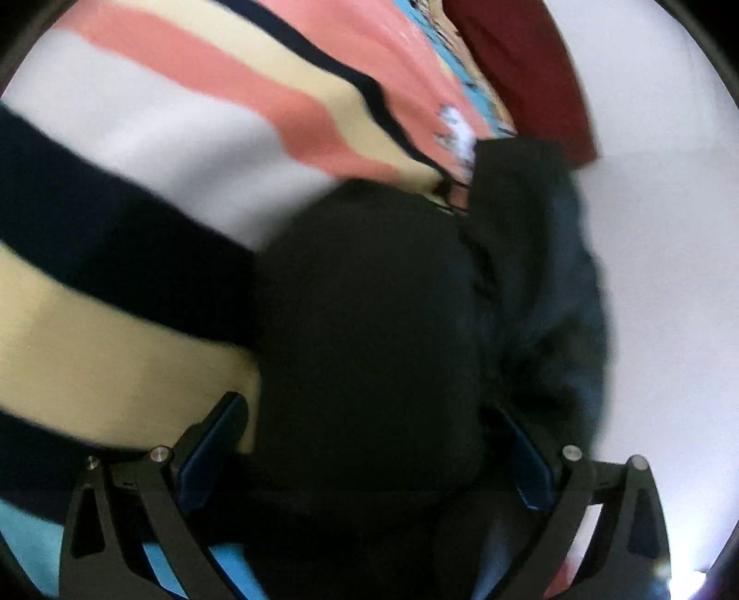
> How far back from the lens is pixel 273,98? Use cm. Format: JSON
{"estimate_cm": 10.5}
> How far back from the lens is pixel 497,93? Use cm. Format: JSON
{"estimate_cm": 93.5}
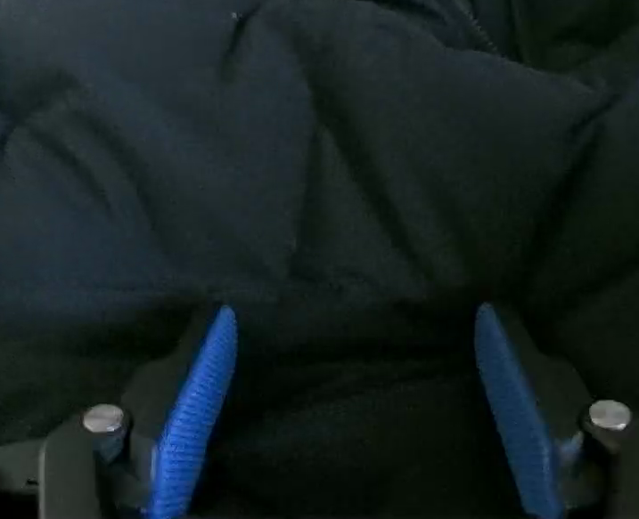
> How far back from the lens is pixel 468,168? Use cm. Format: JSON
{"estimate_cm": 11.6}
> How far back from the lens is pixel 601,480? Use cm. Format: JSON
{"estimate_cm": 6.7}
